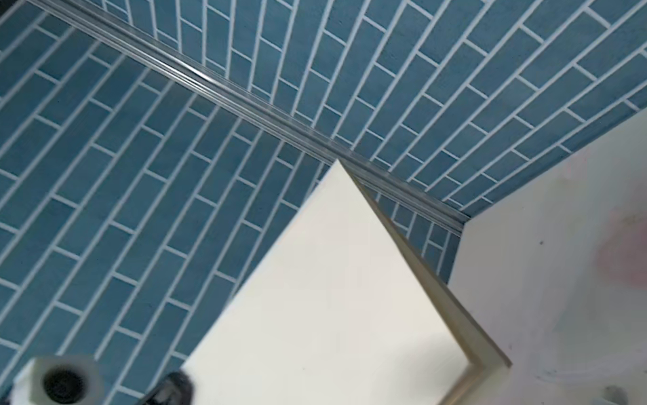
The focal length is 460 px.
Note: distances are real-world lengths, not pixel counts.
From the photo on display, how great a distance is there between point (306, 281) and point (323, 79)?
62.0 centimetres

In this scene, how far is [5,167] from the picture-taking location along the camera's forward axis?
0.79 m

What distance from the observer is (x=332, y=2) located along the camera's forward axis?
0.62 metres

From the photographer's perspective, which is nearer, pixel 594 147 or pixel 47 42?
pixel 594 147

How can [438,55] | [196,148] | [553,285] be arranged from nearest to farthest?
[553,285] → [438,55] → [196,148]

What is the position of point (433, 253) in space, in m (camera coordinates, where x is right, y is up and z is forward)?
(0.224, -0.097, 0.888)

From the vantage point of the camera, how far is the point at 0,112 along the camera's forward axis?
0.81 m

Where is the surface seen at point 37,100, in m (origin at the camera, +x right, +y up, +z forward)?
(-0.426, 0.147, 0.832)

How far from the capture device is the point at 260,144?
0.89 meters

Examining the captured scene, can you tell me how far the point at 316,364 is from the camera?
158 mm

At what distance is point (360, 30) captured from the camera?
2.079 ft

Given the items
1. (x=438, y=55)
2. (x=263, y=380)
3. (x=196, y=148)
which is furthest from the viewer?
(x=196, y=148)

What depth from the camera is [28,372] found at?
0.28 metres

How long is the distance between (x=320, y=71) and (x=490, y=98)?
0.27 meters

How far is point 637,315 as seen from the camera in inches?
14.19

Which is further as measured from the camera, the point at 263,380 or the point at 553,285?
the point at 553,285

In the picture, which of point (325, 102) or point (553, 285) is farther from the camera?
point (325, 102)

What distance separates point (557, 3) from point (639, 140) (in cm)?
17.1

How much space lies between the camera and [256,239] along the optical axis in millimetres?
827

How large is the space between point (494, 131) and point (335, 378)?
0.60 meters

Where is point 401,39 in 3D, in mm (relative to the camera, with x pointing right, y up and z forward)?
(109, 203, 610)

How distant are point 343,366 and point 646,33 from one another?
49.7cm

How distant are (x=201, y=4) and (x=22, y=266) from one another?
0.43 m
